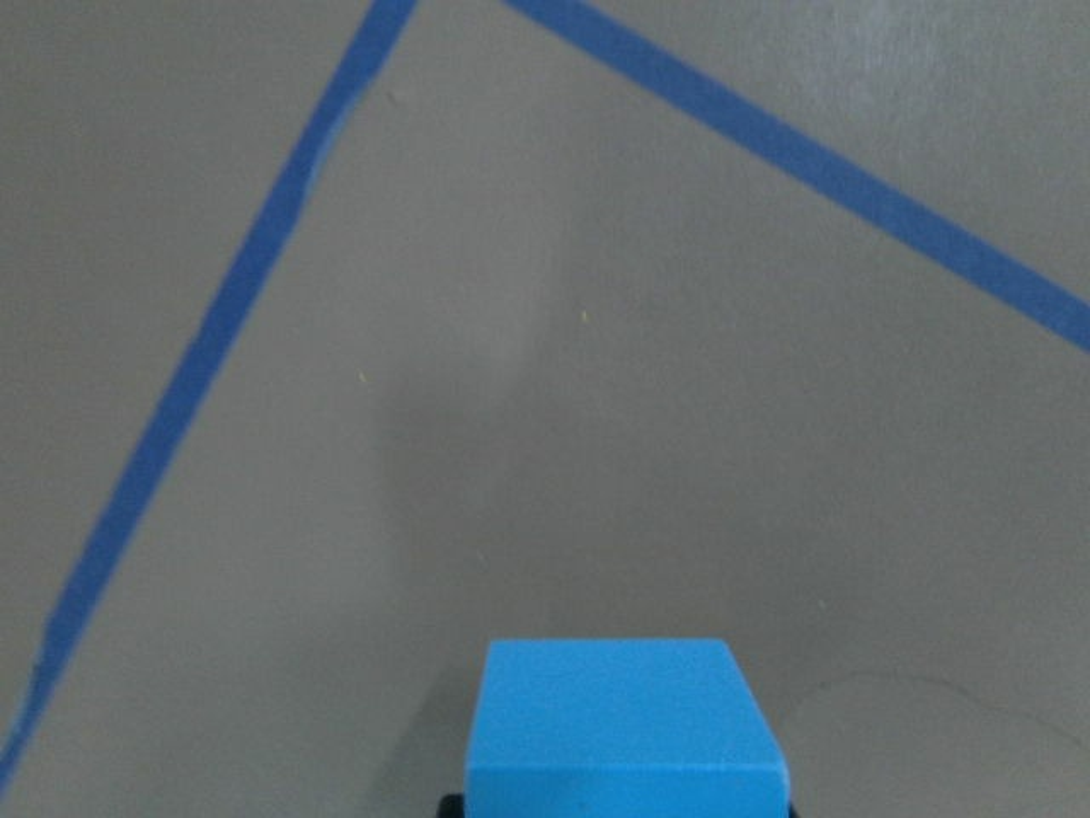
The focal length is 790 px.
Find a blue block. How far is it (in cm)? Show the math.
Location: (596, 728)
Endpoints: (472, 728), (767, 728)
Size in the image = 767 - 472 = 295 px
Real size ≈ 4.8 cm
Depth = focal length · real size / size in the image = 790 · 4.8 / 295 = 12.9 cm
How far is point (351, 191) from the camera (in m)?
0.203
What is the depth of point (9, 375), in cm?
21.0
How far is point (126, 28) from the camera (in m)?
0.203
